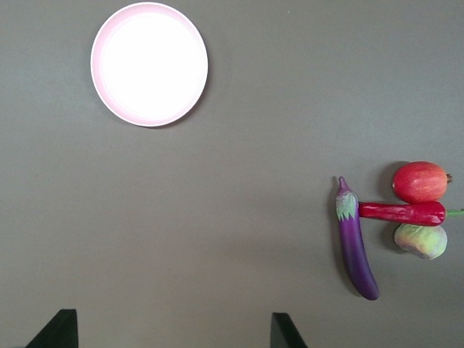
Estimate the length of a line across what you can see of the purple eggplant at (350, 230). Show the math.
Actual size ≈ 23.5 cm
Edge pixels: (339, 178), (366, 298)
Size in pixels = √((366 - 339)² + (298 - 178)²) = 123 px
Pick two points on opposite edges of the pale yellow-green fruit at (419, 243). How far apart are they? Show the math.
Actual size ≈ 5.8 cm
Edge pixels: (419, 257), (421, 225)
Size in pixels = √((421 - 419)² + (257 - 225)²) = 32 px
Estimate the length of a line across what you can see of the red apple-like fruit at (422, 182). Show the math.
Actual size ≈ 6.9 cm
Edge pixels: (422, 161), (422, 201)
Size in pixels = 201 - 161 = 40 px
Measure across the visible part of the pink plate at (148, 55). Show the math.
Actual size ≈ 19.6 cm
Edge pixels: (91, 64), (207, 64)
Size in pixels = 207 - 91 = 116 px
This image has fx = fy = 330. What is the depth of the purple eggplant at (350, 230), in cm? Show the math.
Depth = focal length × actual size / size in pixels = 330 × 23.5 / 123 = 63.0 cm
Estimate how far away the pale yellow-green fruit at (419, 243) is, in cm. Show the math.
Depth = focal length × actual size / size in pixels = 330 × 5.8 / 32 = 59.8 cm
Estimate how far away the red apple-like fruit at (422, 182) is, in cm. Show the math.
Depth = focal length × actual size / size in pixels = 330 × 6.9 / 40 = 56.9 cm
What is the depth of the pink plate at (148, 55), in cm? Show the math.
Depth = focal length × actual size / size in pixels = 330 × 19.6 / 116 = 55.8 cm
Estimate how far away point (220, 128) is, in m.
0.593
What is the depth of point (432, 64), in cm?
56.6
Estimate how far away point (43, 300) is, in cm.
66.6
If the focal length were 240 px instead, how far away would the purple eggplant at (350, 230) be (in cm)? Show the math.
Depth = focal length × actual size / size in pixels = 240 × 23.5 / 123 = 45.9 cm
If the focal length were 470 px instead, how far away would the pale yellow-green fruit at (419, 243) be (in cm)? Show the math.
Depth = focal length × actual size / size in pixels = 470 × 5.8 / 32 = 85.2 cm
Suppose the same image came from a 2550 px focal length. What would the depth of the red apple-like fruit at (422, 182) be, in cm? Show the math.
Depth = focal length × actual size / size in pixels = 2550 × 6.9 / 40 = 439.9 cm
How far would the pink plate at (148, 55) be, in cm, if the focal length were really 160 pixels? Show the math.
Depth = focal length × actual size / size in pixels = 160 × 19.6 / 116 = 27.0 cm
